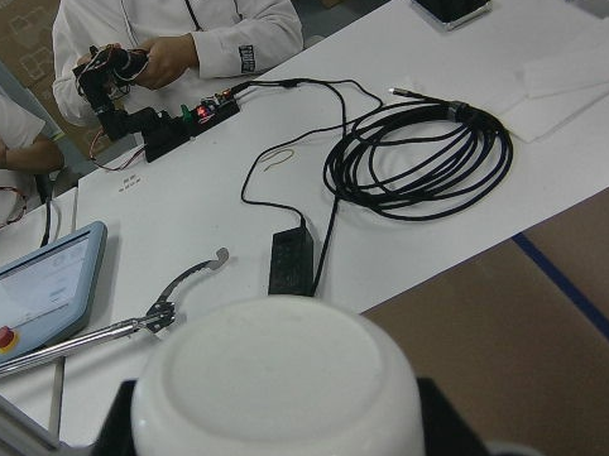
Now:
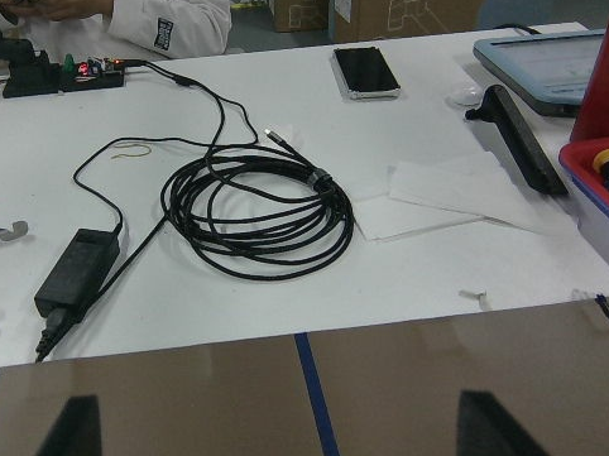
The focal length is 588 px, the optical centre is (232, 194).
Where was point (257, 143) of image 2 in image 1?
[383, 105]
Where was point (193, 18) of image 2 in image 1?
[267, 32]
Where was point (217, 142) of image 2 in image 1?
[347, 119]
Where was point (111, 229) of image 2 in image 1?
[298, 224]
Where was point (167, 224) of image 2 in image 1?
[341, 203]
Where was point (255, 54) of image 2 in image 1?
[340, 32]
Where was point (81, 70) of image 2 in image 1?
[200, 112]
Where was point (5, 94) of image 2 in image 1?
[148, 159]
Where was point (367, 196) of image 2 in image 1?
[509, 106]
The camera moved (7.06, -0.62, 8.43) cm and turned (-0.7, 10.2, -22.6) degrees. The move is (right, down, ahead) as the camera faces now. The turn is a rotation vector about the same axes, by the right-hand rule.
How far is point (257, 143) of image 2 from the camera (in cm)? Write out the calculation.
In image 1: (383, 105)
Lens distortion: small
With the camera's turn undone = (383, 105) rotated by (0.7, -10.2, 22.6) degrees = (301, 144)
Disparity in x = 301 - 257 = 44 px
Pixels from centre = 301 - 232 = 69 px
Depth = (focal length · move right - pixels from centre · move ahead) / disparity = (588 · 7.06 - 69 · 8.43) / 44 = (4151.28 - 581.67) / 44 = 3569.61 / 44 = 81.1 cm
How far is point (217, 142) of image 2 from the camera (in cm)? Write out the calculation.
In image 1: (347, 119)
Lens distortion: small
With the camera's turn undone = (347, 119) rotated by (0.7, -10.2, 22.6) degrees = (264, 142)
Disparity in x = 264 - 217 = 47 px
Pixels from centre = 264 - 232 = 32 px
Depth = (focal length · move right - pixels from centre · move ahead) / disparity = (588 · 7.06 - 32 · 8.43) / 47 = (4151.28 - 269.76) / 47 = 3881.52 / 47 = 82.6 cm
